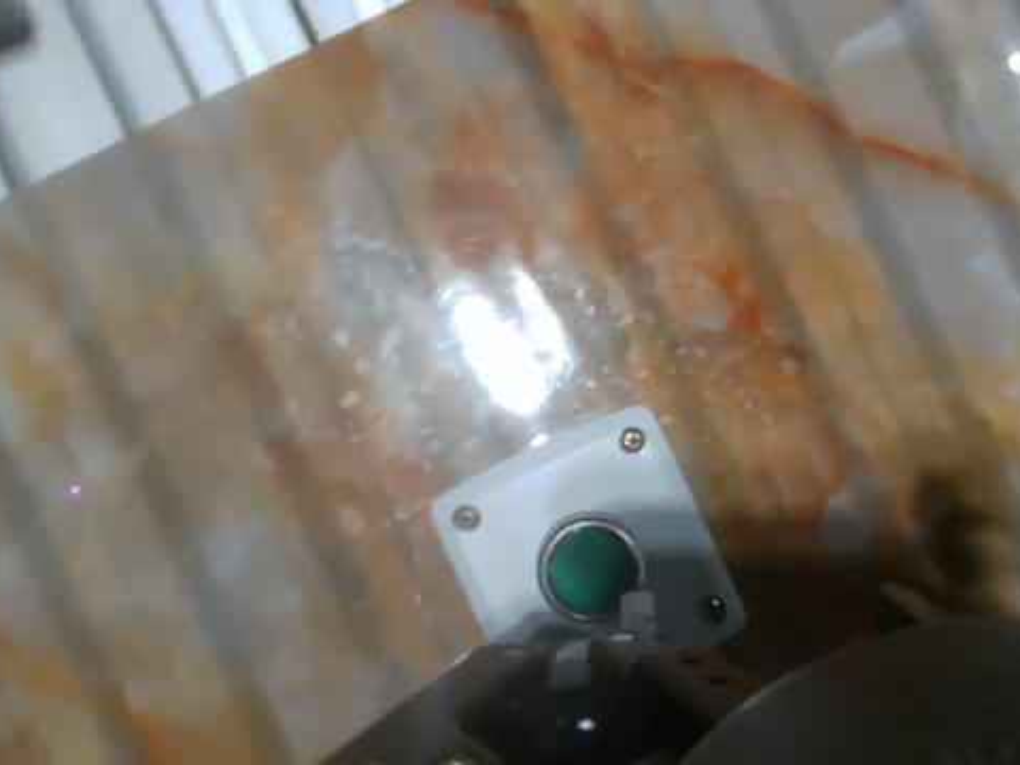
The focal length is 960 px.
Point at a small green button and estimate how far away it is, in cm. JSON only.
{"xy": [593, 572], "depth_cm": 26.0}
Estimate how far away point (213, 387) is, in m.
0.339
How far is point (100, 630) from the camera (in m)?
0.333
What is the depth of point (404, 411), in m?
0.343
